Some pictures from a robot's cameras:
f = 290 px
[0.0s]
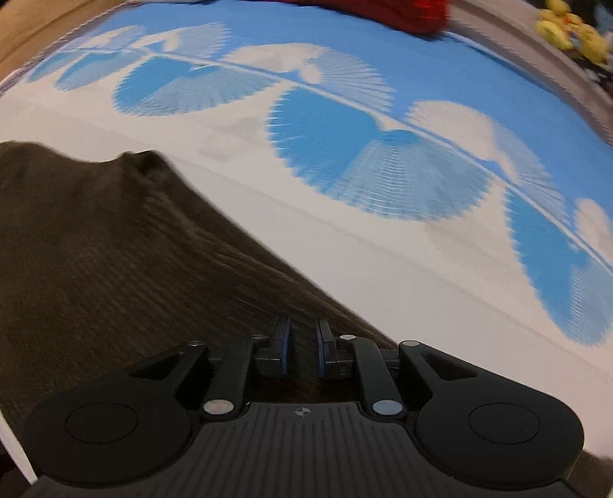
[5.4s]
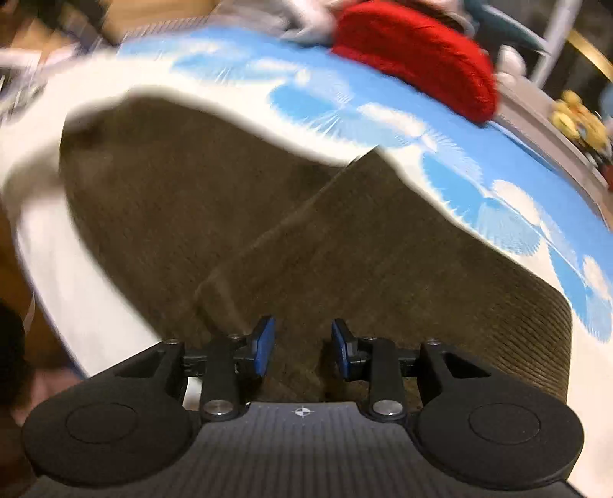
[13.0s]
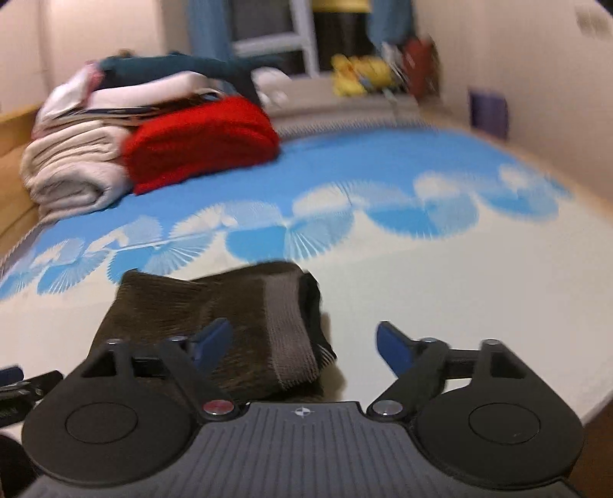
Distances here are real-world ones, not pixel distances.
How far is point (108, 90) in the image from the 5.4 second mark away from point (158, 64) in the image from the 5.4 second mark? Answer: 6.6 inches
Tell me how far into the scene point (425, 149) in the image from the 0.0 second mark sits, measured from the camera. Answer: 11.4 inches
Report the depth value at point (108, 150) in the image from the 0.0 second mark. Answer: 10.1 inches
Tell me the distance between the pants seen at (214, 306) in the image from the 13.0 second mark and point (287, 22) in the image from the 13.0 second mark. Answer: 92.2 inches
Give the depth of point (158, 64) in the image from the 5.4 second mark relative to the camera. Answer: 18.6 inches
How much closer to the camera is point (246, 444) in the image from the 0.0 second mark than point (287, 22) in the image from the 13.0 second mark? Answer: 64.3 inches
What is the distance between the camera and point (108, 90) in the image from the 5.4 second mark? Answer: 14.5 inches
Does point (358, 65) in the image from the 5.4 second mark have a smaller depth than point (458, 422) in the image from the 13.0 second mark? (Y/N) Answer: N
